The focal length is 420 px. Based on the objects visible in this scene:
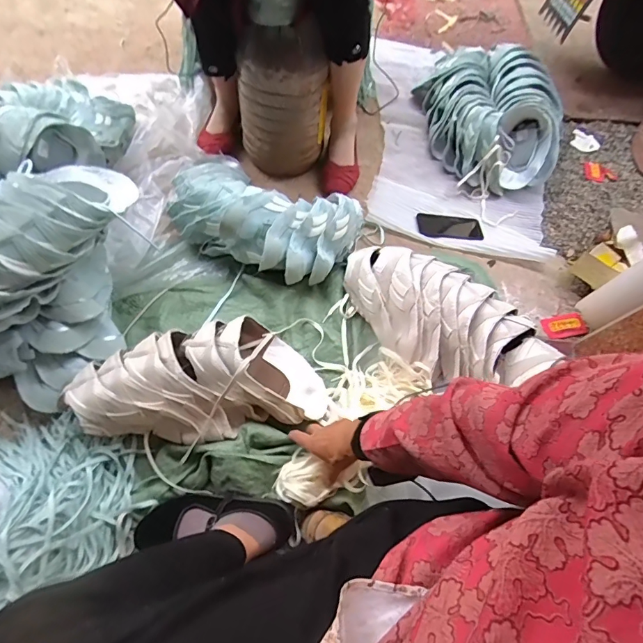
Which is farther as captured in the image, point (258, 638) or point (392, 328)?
point (392, 328)

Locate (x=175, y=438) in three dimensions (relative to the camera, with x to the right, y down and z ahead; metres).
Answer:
(-0.245, 0.195, 0.706)

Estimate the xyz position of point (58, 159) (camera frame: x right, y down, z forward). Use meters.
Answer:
(-0.503, -0.310, 0.806)

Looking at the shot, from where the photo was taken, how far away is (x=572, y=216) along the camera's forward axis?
1124 millimetres

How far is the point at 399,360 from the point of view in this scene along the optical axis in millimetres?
742

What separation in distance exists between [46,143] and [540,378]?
891mm

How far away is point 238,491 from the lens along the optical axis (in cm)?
68.4

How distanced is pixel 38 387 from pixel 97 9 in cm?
145.0

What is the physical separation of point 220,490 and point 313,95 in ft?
2.753

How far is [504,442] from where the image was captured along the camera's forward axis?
300 mm

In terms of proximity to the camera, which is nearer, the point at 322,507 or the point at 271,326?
the point at 322,507

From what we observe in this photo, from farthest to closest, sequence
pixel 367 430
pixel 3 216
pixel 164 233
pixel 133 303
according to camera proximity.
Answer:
1. pixel 164 233
2. pixel 133 303
3. pixel 3 216
4. pixel 367 430

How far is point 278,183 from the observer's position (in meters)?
1.086

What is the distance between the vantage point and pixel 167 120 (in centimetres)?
106.8

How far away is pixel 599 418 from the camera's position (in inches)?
9.25

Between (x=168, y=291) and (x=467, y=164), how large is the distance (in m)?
0.810

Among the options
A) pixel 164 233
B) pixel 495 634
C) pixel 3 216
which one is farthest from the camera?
pixel 164 233

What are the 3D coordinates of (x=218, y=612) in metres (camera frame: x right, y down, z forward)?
(-0.076, 0.213, 0.310)

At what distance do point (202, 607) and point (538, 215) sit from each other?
115.2cm

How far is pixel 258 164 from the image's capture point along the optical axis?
1076 millimetres

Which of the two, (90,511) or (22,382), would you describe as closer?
(90,511)

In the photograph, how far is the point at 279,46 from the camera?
87.1cm

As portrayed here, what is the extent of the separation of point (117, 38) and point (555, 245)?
4.971ft
